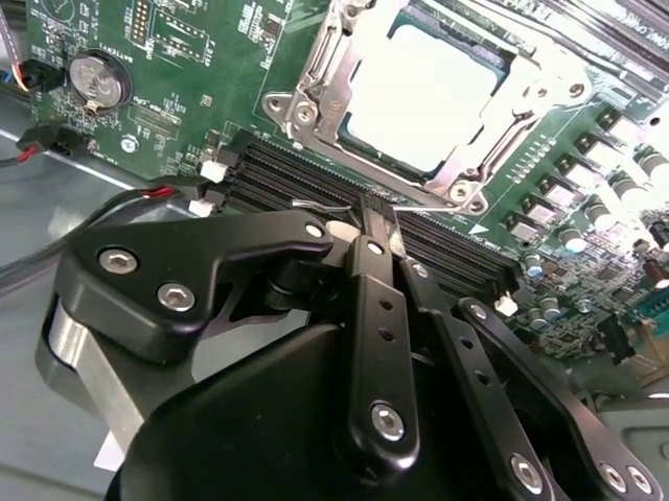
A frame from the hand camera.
The z-distance from the camera to pixel (158,246) is 82 mm.
The picture puts pixel (106,30) at a depth of 152 mm.
The estimated distance from pixel (624,366) to pixel (158,246) is 215 mm.
The distance between the lens and pixel (162,227) is 87 mm.
Judging by eye, pixel (506,84) is 138 mm from the camera.
Measured point to point, pixel (506,84) and pixel (162,227) are 119 mm apart.
From where the picture was taken, pixel (595,45) is about 133 mm away.
